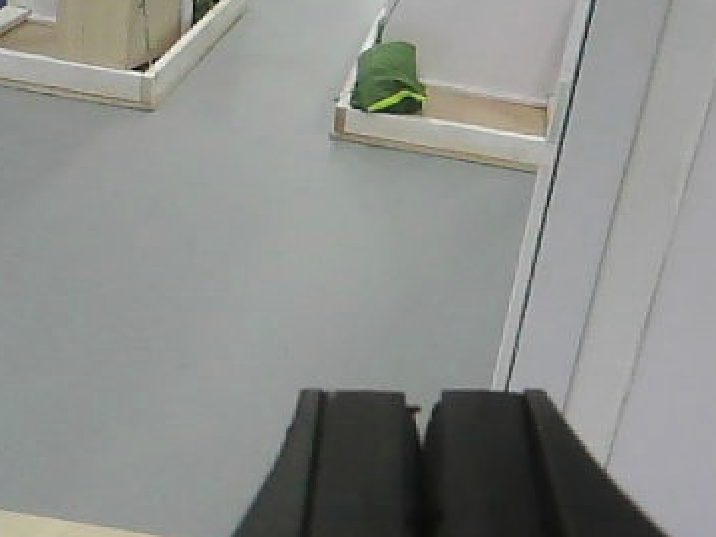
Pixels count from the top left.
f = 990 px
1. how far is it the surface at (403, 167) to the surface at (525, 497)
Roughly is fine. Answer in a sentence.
Going straight from the surface at (403, 167) to the surface at (525, 497) covers 2.5 m.
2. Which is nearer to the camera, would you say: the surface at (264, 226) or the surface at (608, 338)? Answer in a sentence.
The nearer to the camera, of the surface at (264, 226) and the surface at (608, 338), is the surface at (608, 338).
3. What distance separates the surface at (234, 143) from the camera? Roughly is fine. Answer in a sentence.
The surface at (234, 143) has a depth from the camera of 2.6 m.
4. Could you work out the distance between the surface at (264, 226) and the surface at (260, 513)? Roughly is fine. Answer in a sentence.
distance from the surface at (264, 226) to the surface at (260, 513) is roughly 2.2 m
